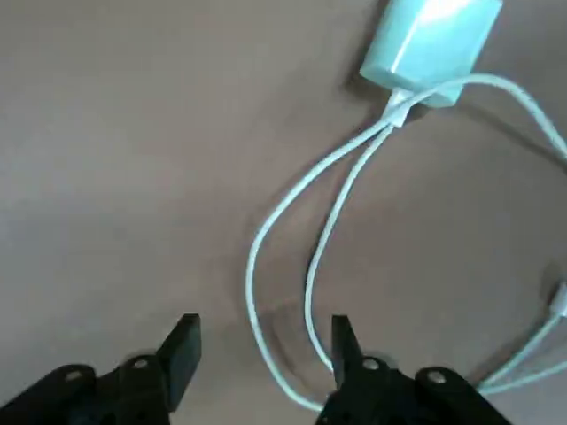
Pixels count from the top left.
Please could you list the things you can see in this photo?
A pale blue-white block that looks like a power adapter, a looping pale cable with a connector at the right edge, and two black gripper fingers are in view on a plain brownish-grey surface.

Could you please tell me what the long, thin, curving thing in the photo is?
A pale cable

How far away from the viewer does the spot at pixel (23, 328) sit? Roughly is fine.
185 millimetres

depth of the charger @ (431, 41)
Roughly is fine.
139 millimetres

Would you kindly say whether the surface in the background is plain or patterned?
Plain, with no clear pattern

